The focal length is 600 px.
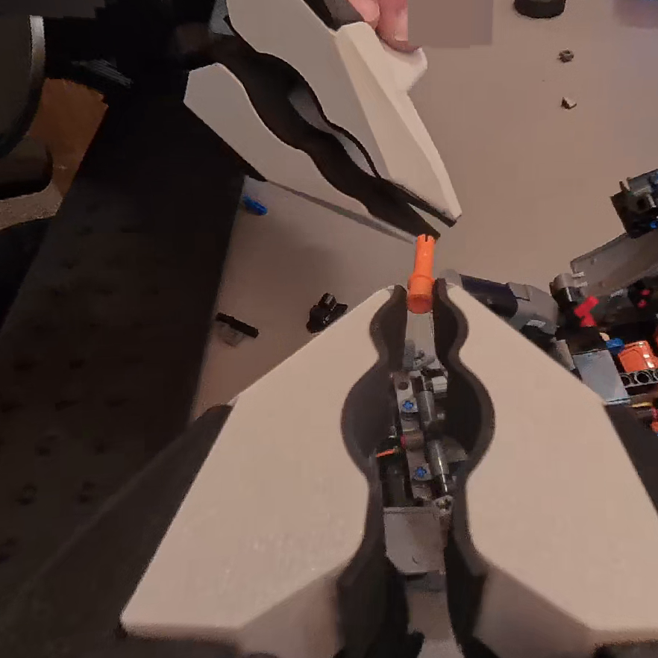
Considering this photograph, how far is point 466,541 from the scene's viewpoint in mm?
71

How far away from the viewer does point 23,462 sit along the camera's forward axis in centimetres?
26.7

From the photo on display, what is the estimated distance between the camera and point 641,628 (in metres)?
0.058

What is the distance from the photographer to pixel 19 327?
0.313 meters

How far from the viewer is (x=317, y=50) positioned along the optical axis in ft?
0.600

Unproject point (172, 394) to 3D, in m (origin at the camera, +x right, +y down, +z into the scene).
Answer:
(-0.067, 0.031, 0.286)

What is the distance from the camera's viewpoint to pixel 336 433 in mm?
89

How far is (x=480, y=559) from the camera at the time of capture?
2.69 inches

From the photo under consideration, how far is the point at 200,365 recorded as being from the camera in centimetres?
30.4

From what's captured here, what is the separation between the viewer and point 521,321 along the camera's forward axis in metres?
0.227
